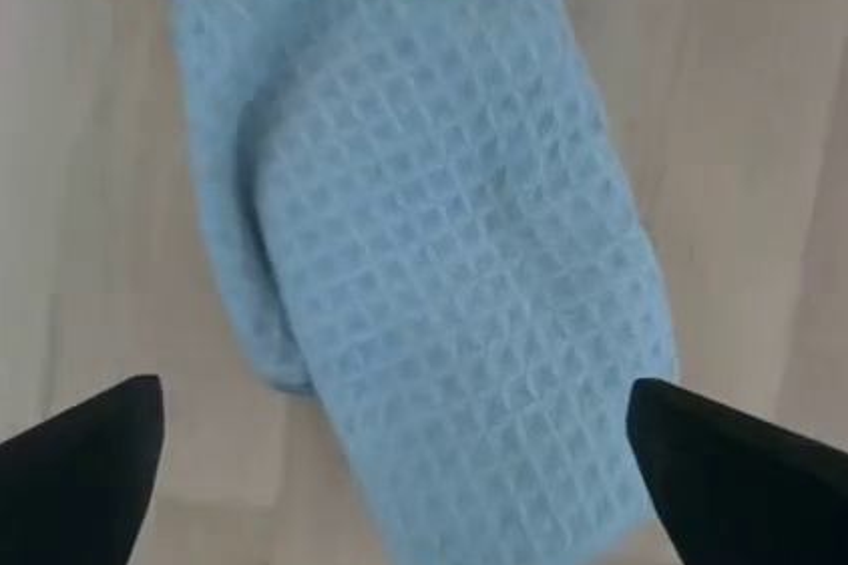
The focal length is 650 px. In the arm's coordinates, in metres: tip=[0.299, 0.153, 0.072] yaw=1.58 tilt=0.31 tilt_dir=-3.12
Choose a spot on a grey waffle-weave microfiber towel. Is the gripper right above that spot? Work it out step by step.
Grey waffle-weave microfiber towel: at (437, 264)
Going straight down, the gripper lands at: (391, 363)
Gap right in the picture ≈ 0.012 m
Gap up in the picture ≈ 0.026 m
Picture right, in the arm's axes = (cos(yaw), sin(yaw)) = (cos(1.58), sin(1.58)) = (-0.009, 1.000)
Picture up, in the arm's axes = (-sin(yaw), cos(yaw)) = (-1.000, -0.009)
Move = gap right × picture right + gap up × picture up = 0.012 × (-0.009, 1.000) + 0.026 × (-1.000, -0.009) = (-0.026, 0.012) m
Target = tip + move = (0.299, 0.153) + (-0.026, 0.012) = (0.273, 0.165) m
Length of the move = √((-0.026)² + 0.012²) = 0.029 m
Lined up (within 0.02 m)? 0.029 ≥ 0.02, so no
